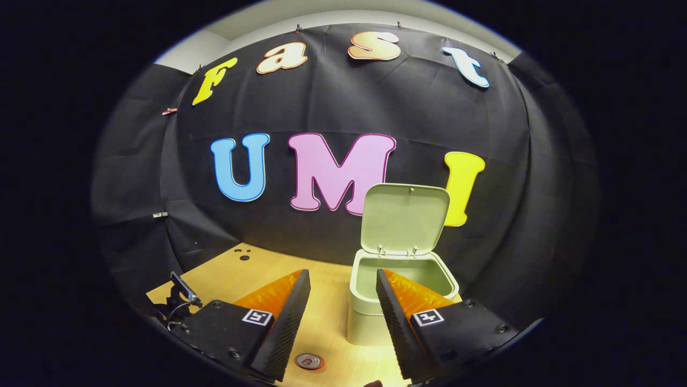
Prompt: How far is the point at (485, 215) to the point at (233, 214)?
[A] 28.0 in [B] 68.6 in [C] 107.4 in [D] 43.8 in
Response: [D] 43.8 in

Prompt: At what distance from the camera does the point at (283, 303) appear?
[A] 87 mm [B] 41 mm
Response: [A] 87 mm

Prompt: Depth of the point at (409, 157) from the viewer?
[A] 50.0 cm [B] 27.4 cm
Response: [A] 50.0 cm

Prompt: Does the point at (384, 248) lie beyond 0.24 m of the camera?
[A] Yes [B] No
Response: [A] Yes

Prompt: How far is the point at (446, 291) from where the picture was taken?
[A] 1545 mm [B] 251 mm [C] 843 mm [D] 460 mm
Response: [B] 251 mm

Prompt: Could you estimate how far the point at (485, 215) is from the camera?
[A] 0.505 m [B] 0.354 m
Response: [A] 0.505 m

